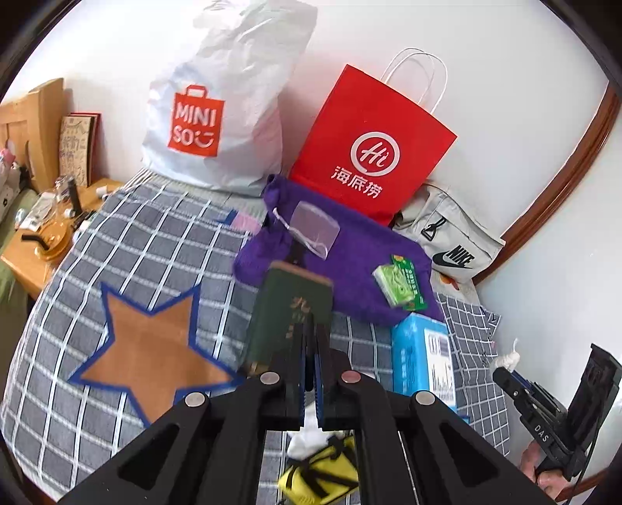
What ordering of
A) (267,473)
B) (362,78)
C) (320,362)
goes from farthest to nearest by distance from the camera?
(362,78) > (267,473) > (320,362)

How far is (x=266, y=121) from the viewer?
10.75 inches

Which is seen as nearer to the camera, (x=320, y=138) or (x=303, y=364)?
(x=303, y=364)

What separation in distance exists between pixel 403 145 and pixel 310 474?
464 mm

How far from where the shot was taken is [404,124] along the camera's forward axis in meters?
0.309

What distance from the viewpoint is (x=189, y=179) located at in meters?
0.338

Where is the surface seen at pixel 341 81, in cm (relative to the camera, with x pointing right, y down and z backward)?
(5.1, -27.8, -27.0)

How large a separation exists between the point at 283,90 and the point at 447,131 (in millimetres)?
310

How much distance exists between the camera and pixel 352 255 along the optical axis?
1.356 ft

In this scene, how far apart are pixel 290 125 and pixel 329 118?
0.132m

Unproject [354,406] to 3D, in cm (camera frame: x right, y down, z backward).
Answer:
(1.5, 4.4, -6.7)

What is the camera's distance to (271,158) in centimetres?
35.7

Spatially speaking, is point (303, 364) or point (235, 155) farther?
point (235, 155)

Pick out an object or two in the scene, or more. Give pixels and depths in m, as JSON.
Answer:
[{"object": "white plastic bag", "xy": [218, 116], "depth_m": 0.239}, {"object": "checked cover", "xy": [155, 232], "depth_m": 0.275}, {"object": "red paper bag", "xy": [373, 152], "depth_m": 0.354}]

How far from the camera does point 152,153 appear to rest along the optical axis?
30.6 centimetres

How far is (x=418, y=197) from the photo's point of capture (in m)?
0.461

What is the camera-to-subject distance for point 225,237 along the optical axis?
1.061ft

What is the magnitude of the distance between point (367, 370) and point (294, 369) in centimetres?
25.2
